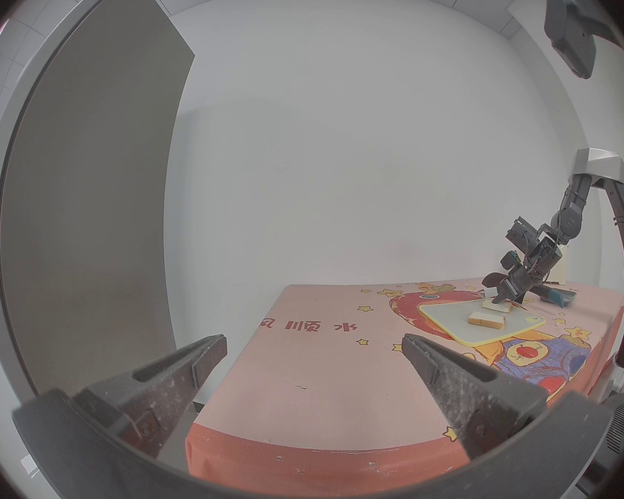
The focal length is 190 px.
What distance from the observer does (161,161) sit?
1.489 feet

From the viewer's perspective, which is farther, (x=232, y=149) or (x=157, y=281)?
(x=232, y=149)

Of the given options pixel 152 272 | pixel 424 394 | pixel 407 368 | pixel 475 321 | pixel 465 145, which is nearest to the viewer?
pixel 424 394

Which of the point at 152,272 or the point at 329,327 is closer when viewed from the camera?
the point at 329,327

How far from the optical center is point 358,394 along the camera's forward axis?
0.585 ft

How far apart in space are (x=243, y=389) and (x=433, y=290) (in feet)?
2.019

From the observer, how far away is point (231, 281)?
2.289 ft

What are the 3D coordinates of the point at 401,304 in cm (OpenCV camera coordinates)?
(23.5, 14.3, 46.3)

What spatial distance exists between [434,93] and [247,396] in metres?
1.218

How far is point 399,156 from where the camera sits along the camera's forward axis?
0.670 m

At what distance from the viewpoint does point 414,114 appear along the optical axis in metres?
0.656

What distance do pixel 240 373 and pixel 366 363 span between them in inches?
6.70

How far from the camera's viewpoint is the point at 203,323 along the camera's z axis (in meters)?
0.708

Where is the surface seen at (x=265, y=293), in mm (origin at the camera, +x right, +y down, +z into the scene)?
(-176, 167, 698)

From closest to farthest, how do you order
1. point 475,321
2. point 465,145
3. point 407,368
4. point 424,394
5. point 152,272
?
1. point 424,394
2. point 407,368
3. point 475,321
4. point 152,272
5. point 465,145

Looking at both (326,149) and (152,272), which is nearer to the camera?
(152,272)

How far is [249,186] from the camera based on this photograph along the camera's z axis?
2.235 feet

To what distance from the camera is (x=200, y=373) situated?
6.9 cm

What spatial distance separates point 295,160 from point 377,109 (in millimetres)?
417

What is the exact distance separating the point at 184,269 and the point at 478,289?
3.654ft

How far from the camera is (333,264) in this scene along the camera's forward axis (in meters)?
0.691

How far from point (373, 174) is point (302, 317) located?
0.571 metres

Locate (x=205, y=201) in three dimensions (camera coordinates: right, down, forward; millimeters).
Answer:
(-425, -194, 685)
